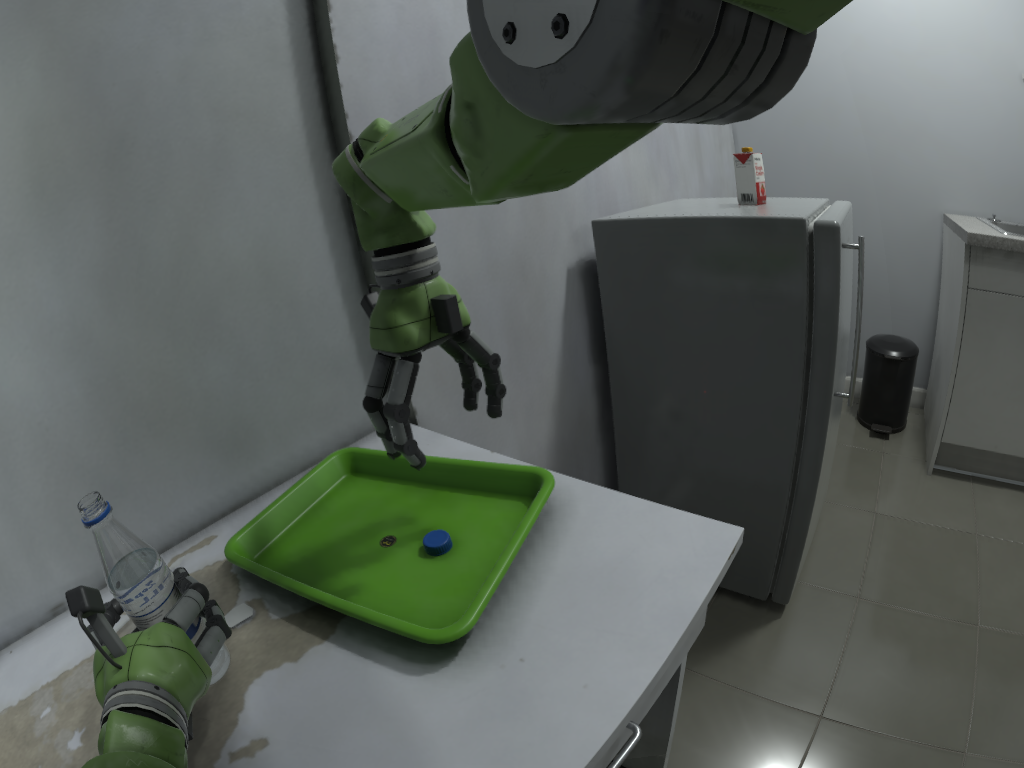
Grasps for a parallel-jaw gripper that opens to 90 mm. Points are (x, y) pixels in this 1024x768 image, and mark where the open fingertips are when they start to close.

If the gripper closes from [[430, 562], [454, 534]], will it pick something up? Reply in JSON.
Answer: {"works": true}

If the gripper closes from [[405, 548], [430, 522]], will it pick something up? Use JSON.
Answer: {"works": false, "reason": "misses"}

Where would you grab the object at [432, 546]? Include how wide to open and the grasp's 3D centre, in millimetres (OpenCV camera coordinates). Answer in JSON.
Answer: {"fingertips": [[416, 554], [461, 539]], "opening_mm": 53, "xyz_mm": [-80, 177, 504]}

